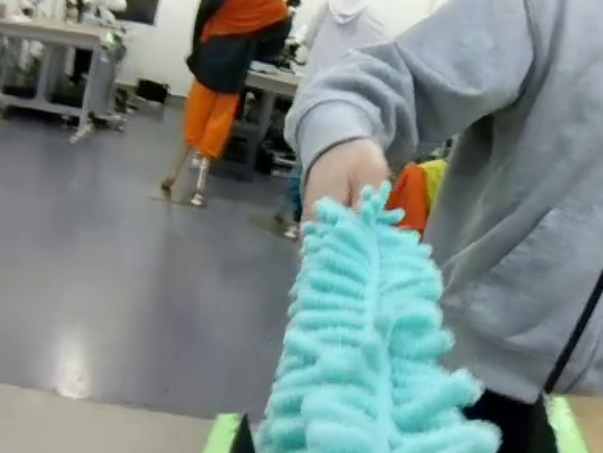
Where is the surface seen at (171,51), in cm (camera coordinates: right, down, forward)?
(-139.6, -185.8, 583.3)

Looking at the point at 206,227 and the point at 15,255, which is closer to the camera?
the point at 15,255

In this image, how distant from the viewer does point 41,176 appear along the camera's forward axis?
135.96 inches

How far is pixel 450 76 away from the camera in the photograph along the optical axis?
0.577 meters

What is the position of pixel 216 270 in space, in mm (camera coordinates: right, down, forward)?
(-437, 219, 2898)

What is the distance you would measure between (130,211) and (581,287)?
2.989m

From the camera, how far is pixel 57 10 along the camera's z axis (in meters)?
4.566

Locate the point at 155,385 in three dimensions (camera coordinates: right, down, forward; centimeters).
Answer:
(-51.9, 55.3, 192.8)

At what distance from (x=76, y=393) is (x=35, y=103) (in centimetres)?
334.4

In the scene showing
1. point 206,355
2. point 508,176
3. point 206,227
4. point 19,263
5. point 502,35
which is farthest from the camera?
point 206,227

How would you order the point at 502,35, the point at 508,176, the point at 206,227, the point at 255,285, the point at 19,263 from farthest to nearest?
the point at 206,227 > the point at 255,285 > the point at 19,263 > the point at 508,176 > the point at 502,35

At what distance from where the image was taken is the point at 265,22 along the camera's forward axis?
10.793 feet

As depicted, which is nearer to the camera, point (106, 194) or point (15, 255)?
point (15, 255)

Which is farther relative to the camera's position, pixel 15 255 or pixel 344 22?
pixel 344 22

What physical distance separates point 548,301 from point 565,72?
0.901 ft

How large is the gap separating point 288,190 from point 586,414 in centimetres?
379.1

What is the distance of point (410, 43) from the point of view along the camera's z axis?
59.1 cm

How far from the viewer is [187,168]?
422.9 centimetres

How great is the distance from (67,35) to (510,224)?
4.173 m

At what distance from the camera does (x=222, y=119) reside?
11.669 ft

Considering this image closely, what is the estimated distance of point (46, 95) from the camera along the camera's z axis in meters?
4.436

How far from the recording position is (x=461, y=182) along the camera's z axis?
0.719 meters

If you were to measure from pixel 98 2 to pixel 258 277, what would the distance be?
2.944m
